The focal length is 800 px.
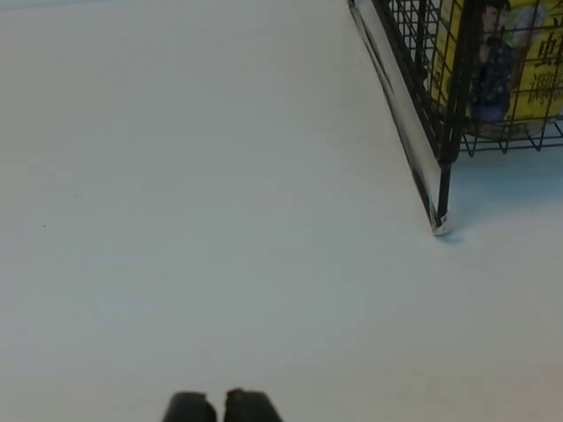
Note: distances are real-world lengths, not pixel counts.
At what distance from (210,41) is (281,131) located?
0.114 m

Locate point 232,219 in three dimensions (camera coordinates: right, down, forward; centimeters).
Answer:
(-2.3, 0.4, 37.8)

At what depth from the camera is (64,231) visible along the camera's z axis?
370 millimetres

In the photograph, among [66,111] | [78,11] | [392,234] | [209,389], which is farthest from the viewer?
[78,11]

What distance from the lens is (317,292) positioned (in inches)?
13.40

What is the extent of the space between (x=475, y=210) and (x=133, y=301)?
16.4 centimetres

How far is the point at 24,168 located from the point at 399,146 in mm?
195

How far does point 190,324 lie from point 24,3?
0.332m

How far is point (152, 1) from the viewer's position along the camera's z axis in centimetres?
56.7

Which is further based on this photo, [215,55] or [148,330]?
[215,55]

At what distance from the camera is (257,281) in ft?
1.132

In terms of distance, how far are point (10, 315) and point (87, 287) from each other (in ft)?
0.113

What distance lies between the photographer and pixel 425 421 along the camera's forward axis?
0.948 ft

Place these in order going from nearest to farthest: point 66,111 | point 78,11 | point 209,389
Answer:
point 209,389
point 66,111
point 78,11

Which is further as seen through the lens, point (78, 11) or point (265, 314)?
point (78, 11)

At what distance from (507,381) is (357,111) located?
0.636ft

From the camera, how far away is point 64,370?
305 mm

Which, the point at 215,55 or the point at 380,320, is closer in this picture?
the point at 380,320

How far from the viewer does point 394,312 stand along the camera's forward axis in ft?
1.087

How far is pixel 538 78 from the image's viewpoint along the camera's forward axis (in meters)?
0.329

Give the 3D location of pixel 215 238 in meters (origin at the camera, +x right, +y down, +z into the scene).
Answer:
(-0.031, 0.012, 0.367)

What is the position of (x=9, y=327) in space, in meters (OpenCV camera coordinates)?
(-0.113, 0.048, 0.322)

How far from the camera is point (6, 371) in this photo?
0.304m
